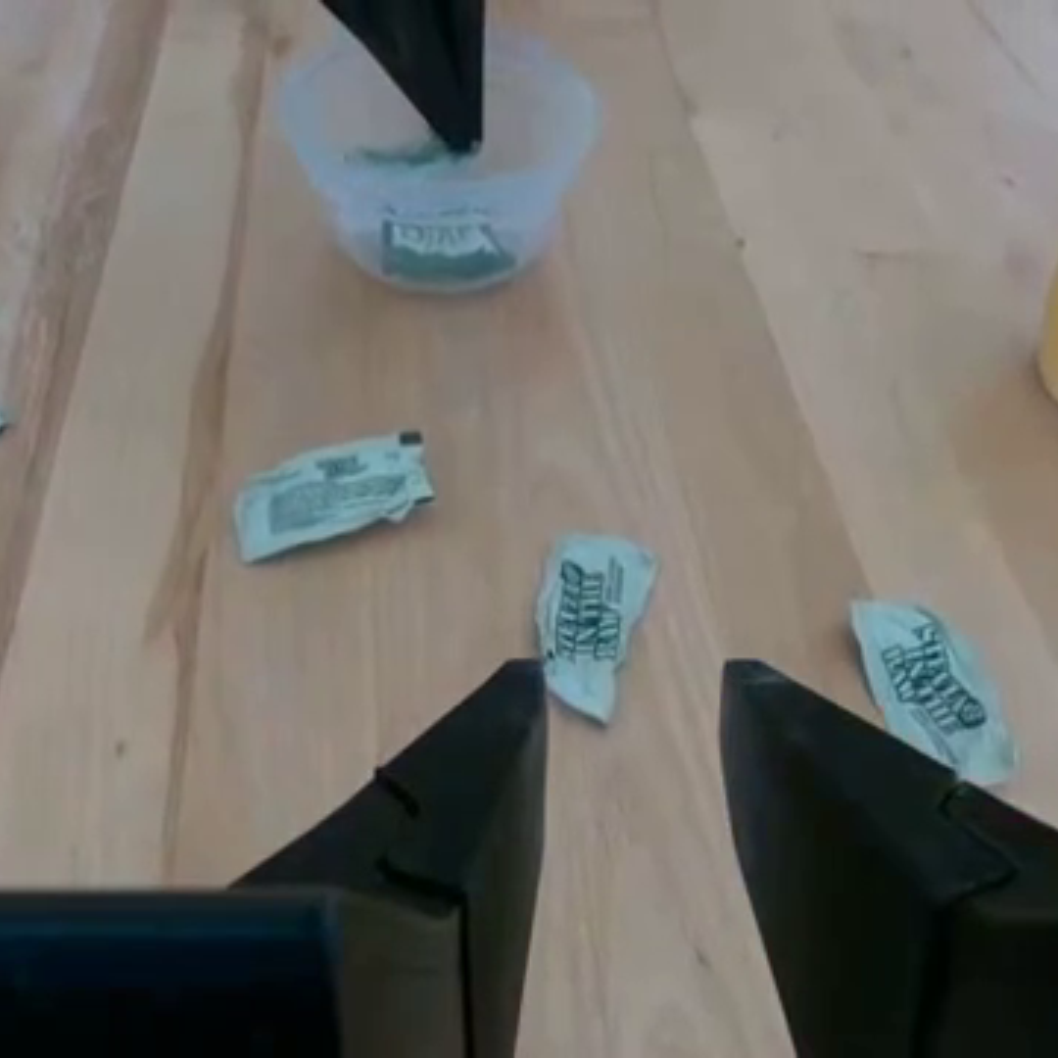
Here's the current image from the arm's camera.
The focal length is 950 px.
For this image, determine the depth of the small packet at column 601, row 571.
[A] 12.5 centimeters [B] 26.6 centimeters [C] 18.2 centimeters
B

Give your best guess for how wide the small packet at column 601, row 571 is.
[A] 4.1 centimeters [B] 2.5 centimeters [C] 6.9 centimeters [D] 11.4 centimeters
B

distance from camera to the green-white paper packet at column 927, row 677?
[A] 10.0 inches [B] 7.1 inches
A

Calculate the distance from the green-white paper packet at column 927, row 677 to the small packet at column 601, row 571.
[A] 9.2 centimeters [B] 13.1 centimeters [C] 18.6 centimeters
A

